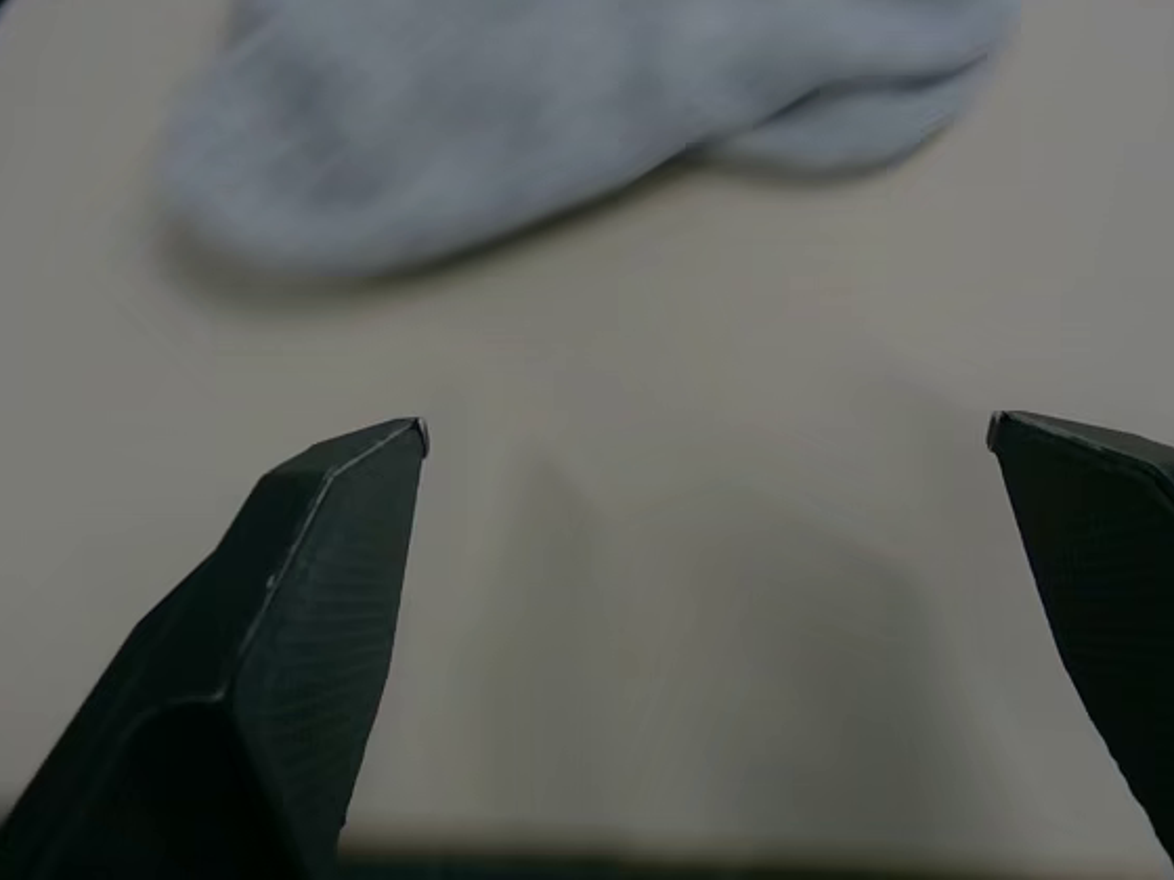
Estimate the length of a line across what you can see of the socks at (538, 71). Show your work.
Real span ≈ 19.6 cm
Opposite edges: (168, 123), (1020, 4)
Span in pixels = sqrt((1020 - 168)^2 + (123 - 4)^2) = 860 px
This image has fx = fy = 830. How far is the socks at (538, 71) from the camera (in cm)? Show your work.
Distance from the camera = focal length * real span / span in pixels = 830 * 19.6 / 860 = 18.9 cm
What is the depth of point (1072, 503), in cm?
8.2
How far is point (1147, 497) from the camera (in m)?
0.070
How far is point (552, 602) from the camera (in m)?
0.121
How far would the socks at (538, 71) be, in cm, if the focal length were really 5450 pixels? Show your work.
Distance from the camera = focal length * real span / span in pixels = 5450 * 19.6 / 860 = 124.2 cm
